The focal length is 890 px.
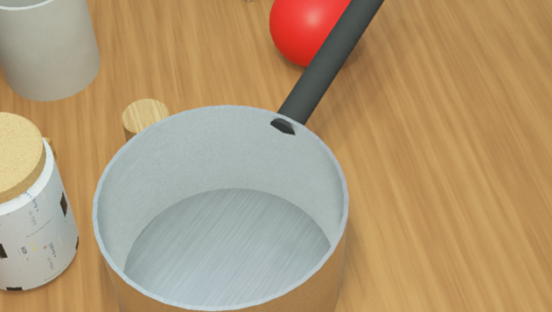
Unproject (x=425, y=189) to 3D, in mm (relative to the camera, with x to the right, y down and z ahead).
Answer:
(119, 26, 712)

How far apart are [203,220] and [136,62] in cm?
19.6

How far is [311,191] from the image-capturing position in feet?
2.197

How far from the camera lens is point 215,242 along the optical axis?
680 millimetres

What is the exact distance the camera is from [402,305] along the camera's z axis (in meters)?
0.645

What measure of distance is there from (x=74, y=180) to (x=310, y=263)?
20.8cm

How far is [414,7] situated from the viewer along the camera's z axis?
33.56 inches

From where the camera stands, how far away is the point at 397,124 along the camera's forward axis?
2.484 ft

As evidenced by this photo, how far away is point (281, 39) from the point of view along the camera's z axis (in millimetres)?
767

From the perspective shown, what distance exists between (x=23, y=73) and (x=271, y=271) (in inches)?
11.14

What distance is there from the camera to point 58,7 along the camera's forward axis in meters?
0.719

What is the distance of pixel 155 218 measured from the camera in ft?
2.283

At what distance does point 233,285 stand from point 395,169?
16.9 centimetres

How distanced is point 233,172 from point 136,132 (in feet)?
0.268

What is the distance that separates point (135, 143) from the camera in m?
0.630

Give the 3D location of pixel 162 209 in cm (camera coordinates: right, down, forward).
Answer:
(-8.9, 4.2, 69.8)

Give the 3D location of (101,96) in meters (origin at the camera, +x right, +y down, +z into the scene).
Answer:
(-0.154, -0.053, 0.788)
